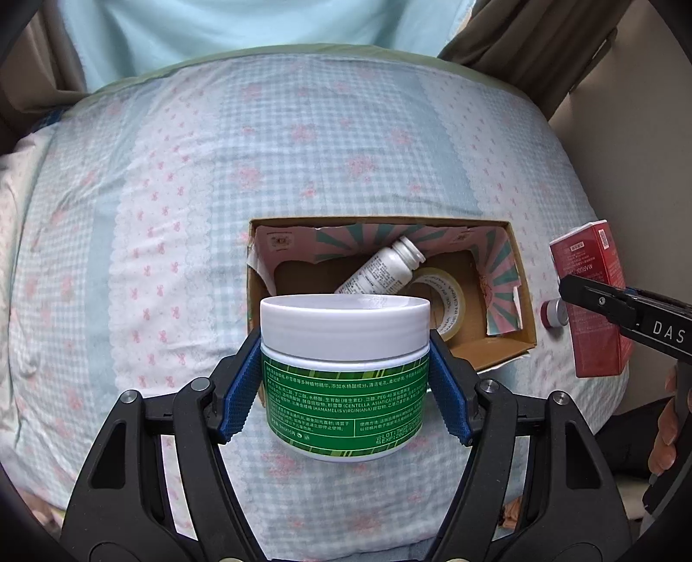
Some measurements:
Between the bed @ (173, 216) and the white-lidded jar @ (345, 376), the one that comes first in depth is the white-lidded jar.
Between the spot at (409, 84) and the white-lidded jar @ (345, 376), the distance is 24.0 in.
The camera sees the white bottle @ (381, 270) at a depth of 11.0 in.
